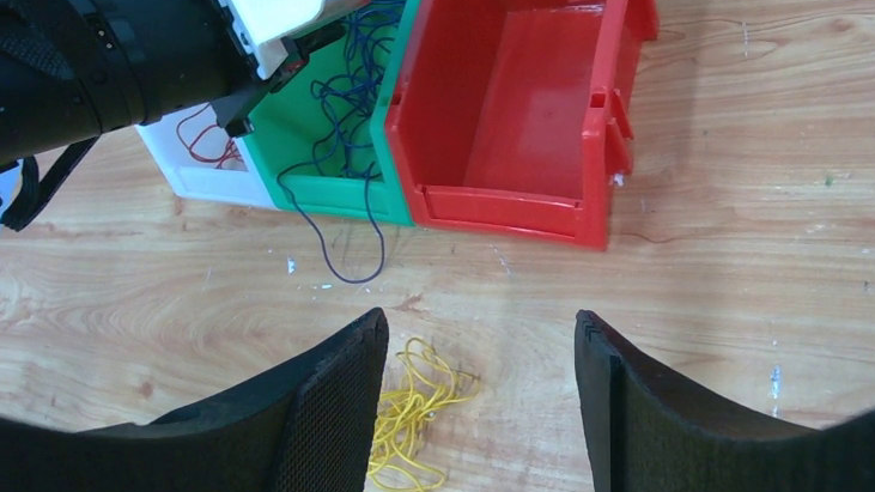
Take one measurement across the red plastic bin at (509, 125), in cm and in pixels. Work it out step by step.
True size ≈ 12.3 cm
Edge pixels: (399, 81), (626, 110)
Size in the image = sqrt((626 - 399)^2 + (110 - 81)^2) = 229 px
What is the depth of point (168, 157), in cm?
40.1
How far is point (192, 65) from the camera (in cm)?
20.9
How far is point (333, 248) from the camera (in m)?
0.379
